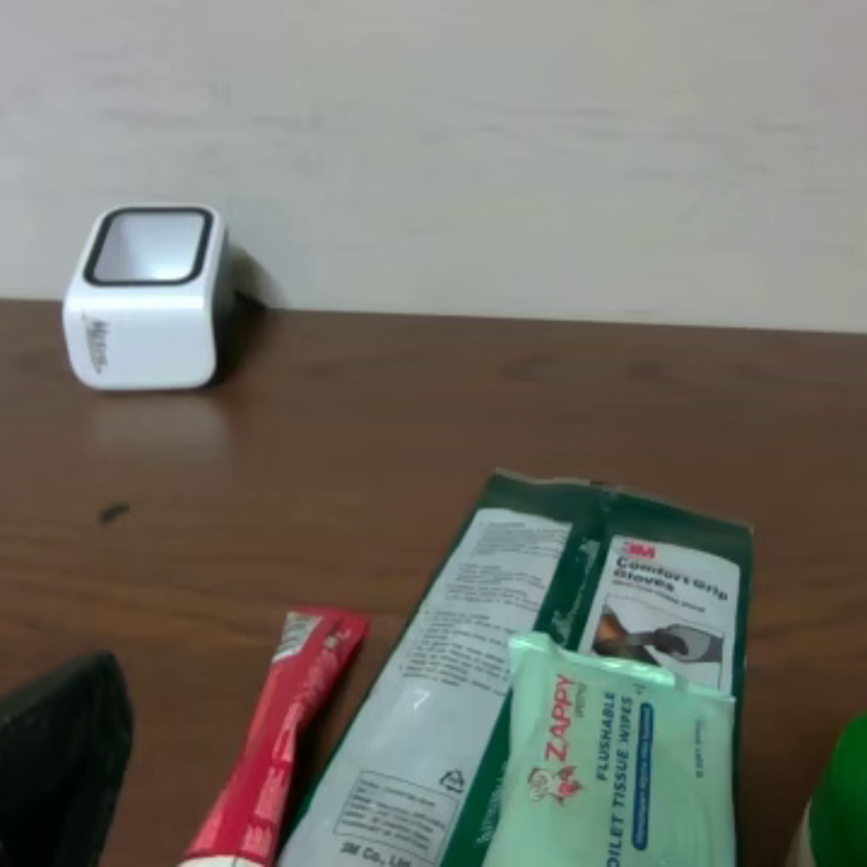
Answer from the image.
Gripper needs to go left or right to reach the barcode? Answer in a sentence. From the hand's current position, the barcode is to the left.
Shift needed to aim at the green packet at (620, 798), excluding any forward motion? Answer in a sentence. Aligning the claw with the green packet at (620, 798) in the gripper's frame takes 3.2 centimetres to the right and 11.8 centimetres down.
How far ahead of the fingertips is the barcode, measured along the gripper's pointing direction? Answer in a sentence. The remaining forward travel before the fingers are even with the barcode is 18.7 centimetres.
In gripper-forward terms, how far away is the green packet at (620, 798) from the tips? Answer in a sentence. To be level with the green packet at (620, 798), the gripper must still advance 8.8 centimetres.
